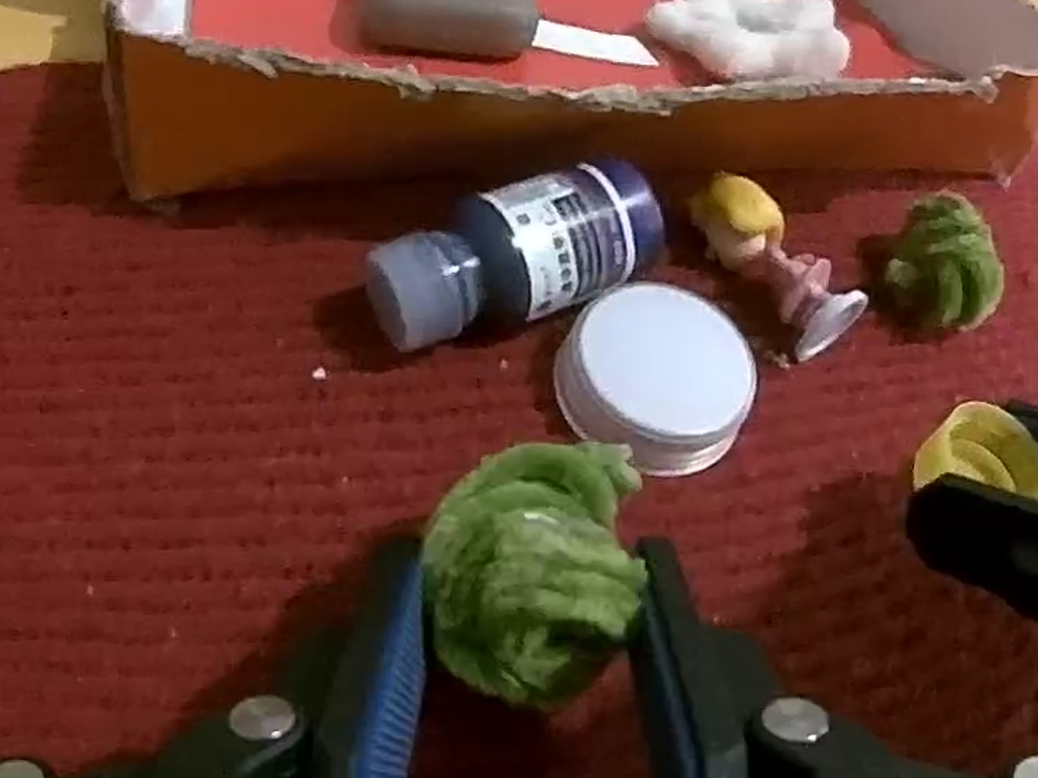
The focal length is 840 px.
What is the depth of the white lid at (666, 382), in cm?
16.1
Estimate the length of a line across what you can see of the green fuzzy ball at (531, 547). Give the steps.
Real size ≈ 3.8 cm
Edges: (524, 442), (543, 711)
Size in pixels = √((543 - 524)² + (711 - 442)²) = 270 px
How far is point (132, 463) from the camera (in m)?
0.138
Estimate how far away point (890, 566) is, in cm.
15.5
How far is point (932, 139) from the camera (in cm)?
21.5
